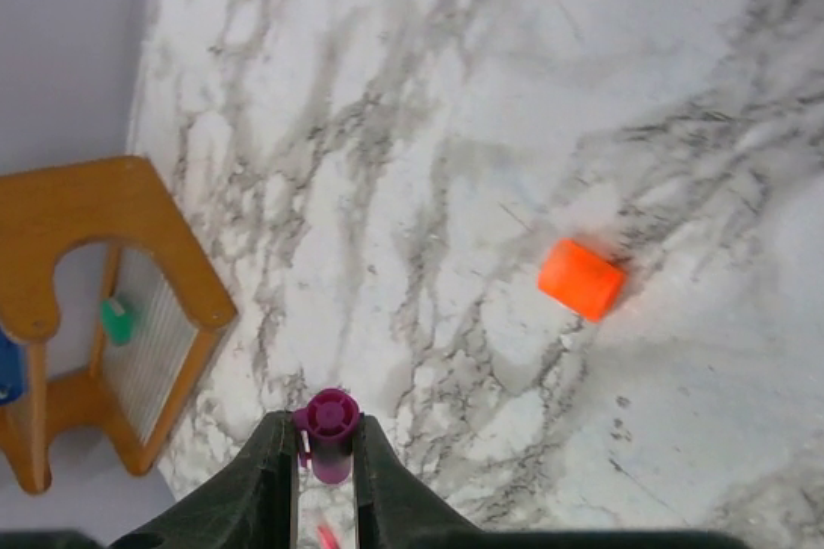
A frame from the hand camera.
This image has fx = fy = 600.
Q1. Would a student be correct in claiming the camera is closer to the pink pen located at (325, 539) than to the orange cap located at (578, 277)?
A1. no

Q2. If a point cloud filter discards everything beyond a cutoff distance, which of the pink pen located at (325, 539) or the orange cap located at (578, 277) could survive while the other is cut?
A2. the orange cap

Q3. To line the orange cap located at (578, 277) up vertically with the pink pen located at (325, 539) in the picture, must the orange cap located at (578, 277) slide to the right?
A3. no

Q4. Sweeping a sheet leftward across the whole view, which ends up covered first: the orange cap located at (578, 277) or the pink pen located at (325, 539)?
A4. the orange cap

